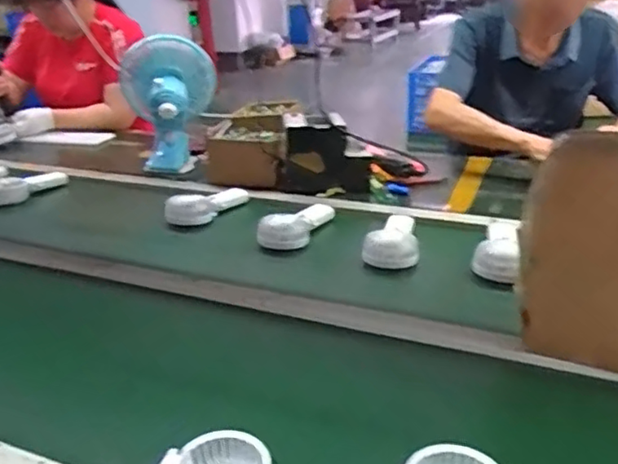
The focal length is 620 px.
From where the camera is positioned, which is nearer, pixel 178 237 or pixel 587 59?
pixel 178 237

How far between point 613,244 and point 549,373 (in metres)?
0.209

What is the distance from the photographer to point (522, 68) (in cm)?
150.7

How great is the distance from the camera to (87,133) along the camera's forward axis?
189.3cm

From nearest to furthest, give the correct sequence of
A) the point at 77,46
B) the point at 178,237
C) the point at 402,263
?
the point at 402,263, the point at 178,237, the point at 77,46

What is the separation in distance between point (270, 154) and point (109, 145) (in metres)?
0.718

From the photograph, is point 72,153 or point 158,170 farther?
point 72,153

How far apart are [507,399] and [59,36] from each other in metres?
1.615

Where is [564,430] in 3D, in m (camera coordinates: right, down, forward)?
(0.306, 0.238, 0.745)

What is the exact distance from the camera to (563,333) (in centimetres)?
71.5

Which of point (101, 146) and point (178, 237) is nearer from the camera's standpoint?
point (178, 237)

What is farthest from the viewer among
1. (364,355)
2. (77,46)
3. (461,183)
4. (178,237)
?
(77,46)

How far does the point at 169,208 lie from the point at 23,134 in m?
0.952

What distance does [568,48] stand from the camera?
147.7cm

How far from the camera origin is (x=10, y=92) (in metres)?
1.972

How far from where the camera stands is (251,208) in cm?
125.7

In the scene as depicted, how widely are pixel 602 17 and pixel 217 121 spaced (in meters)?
0.933

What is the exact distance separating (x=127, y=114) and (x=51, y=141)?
240 millimetres

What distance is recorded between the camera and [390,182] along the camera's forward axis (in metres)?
1.327

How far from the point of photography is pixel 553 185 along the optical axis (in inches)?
24.99

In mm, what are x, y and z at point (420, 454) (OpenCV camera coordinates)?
(106, 212, 588)

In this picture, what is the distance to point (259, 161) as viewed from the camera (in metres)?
1.352

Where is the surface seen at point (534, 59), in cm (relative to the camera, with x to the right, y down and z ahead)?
(53.6, -41.2, 149.7)
